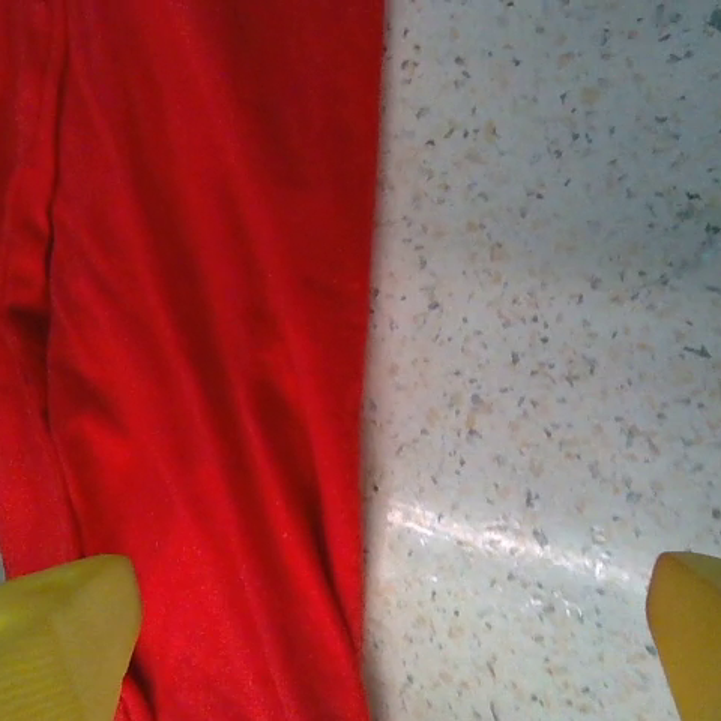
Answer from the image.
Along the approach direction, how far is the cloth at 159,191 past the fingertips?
131 millimetres

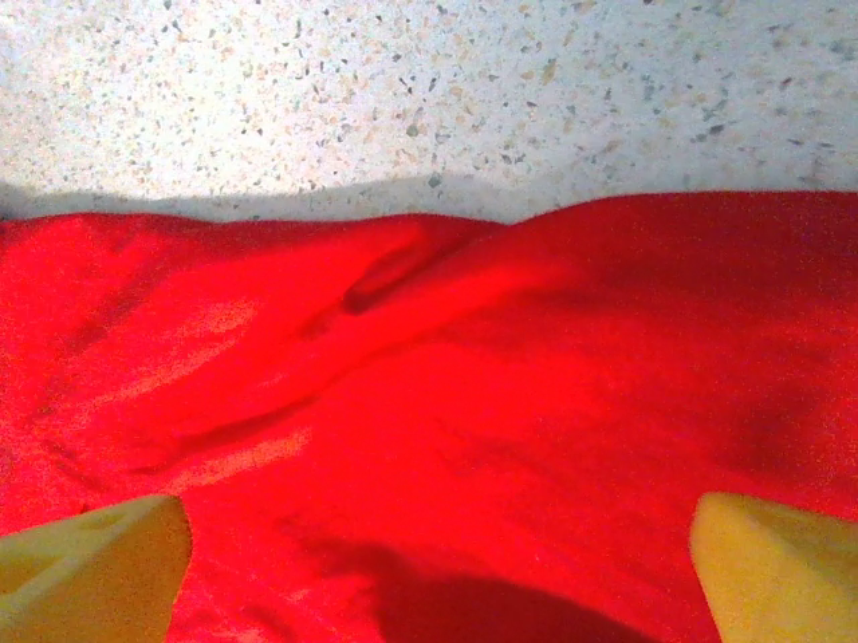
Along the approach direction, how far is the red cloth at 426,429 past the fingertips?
60 millimetres

